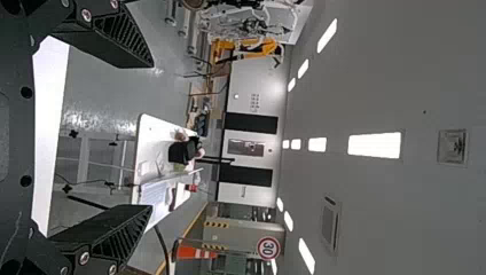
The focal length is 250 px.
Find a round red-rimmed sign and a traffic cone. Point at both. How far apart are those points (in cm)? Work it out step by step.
Round red-rimmed sign: at (268, 244), depth: about 493.7 cm
Traffic cone: at (188, 253), depth: about 458.7 cm
Gap across the image: about 152.4 cm
Depth gap = 493.7 - 458.7 = 35.0 cm
Distance = sqrt(gap across the image^2 + depth gap^2) = sqrt(152.4^2 + 35.0^2) = 156.4 cm
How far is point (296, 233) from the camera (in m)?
6.175
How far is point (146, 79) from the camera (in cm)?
286.3
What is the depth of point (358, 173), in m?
3.305
